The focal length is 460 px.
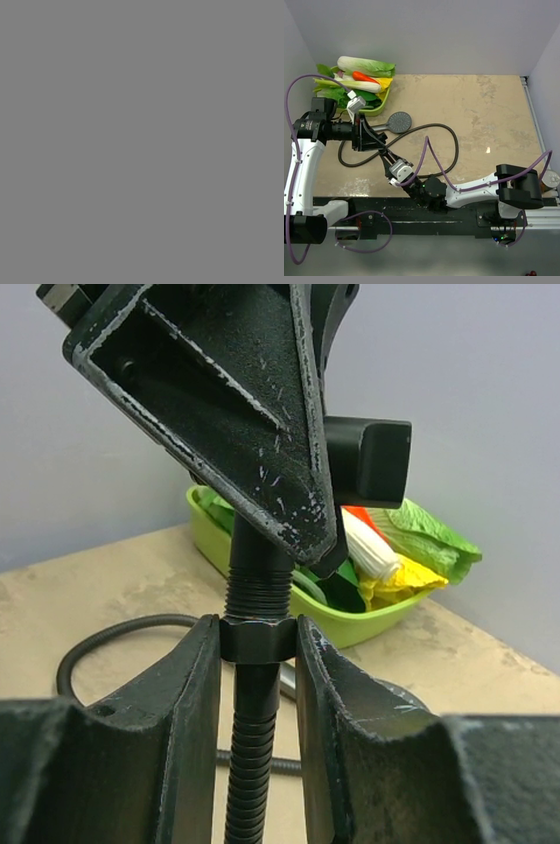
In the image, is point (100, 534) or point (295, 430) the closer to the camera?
point (295, 430)

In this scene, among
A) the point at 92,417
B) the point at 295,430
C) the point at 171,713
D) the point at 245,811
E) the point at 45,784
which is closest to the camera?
the point at 45,784

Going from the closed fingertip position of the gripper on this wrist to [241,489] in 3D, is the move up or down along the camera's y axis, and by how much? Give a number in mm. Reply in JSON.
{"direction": "up", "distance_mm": 40}

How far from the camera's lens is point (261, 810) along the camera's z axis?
14.9 centimetres

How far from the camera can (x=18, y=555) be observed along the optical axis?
583mm

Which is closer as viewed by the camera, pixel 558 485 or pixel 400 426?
pixel 400 426

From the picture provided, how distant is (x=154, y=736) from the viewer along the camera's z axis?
5.7 centimetres

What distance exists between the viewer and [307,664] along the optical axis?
107 millimetres

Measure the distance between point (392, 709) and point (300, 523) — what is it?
5.7 cm

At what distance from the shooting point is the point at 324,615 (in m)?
0.528

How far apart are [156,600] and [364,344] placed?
1.704ft

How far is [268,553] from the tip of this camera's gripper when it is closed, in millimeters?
28

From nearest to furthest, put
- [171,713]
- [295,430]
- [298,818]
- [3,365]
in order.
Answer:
[171,713] → [295,430] → [298,818] → [3,365]

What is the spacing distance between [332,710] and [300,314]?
0.327ft

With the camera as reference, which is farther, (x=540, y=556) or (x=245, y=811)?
(x=540, y=556)

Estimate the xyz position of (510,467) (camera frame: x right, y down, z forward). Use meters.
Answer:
(0.326, -0.136, 0.661)

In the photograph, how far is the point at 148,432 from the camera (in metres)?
0.121

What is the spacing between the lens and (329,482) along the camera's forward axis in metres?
0.121

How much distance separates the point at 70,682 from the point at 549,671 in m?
0.662

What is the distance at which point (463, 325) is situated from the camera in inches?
25.55

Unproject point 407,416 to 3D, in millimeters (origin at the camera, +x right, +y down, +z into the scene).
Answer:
(200, -231, 728)

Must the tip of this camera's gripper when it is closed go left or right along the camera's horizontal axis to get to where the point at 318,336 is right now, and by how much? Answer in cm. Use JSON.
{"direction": "right", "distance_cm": 2.1}

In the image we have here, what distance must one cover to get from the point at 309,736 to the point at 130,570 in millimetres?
553

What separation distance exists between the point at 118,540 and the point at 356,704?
2.230ft

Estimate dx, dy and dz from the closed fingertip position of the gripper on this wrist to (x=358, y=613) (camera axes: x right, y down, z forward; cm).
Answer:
(10.5, 4.2, 42.7)

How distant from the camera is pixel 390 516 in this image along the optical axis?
0.672 metres

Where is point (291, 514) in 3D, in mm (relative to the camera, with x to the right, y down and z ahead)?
(3, -13, 120)
